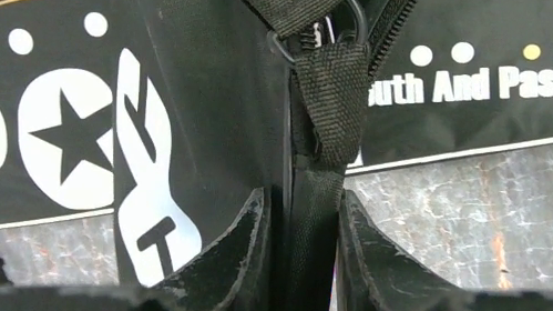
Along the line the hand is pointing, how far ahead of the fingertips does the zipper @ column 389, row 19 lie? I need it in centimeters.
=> Still 2.8 cm.
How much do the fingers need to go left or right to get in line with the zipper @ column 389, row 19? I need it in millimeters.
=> Best guess: 23 mm right.
